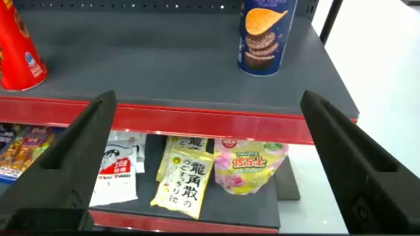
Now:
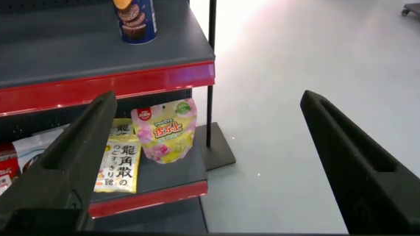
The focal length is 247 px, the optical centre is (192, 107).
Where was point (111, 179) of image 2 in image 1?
[176, 197]
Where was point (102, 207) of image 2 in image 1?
[161, 223]
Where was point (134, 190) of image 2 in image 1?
[197, 216]
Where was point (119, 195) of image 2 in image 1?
[179, 215]
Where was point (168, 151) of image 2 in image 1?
[241, 184]
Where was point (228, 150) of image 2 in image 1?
[293, 184]
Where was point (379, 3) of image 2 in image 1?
out of view
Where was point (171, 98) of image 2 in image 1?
hidden
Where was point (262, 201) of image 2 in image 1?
out of view
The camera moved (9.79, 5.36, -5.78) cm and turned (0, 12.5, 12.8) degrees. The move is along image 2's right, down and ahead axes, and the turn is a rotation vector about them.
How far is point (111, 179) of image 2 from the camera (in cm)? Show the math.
Same point in image 1: (176, 197)
Lens distortion: small
Corrected for the turn = (176, 197) rotated by (0, -12.5, -12.8) degrees = (142, 207)
Parallax in x = 142 - 111 = 31 px
Pixels from centre = 142 - 192 = -50 px
Depth = (focal length × move right - pixels from centre × move ahead) / parallax = (247 × 9.79 - (-50) × (-5.78)) / 31 = (2418.13 - 289) / 31 = 2129.13 / 31 = 68.7 cm
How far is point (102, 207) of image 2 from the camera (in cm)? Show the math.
Same point in image 1: (161, 223)
Lens distortion: small
Corrected for the turn = (161, 223) rotated by (0, -12.5, -12.8) degrees = (133, 238)
Parallax in x = 133 - 102 = 31 px
Pixels from centre = 133 - 192 = -59 px
Depth = (focal length × move right - pixels from centre × move ahead) / parallax = (247 × 9.79 - (-59) × (-5.78)) / 31 = (2418.13 - 341.02) / 31 = 2077.11 / 31 = 67.0 cm
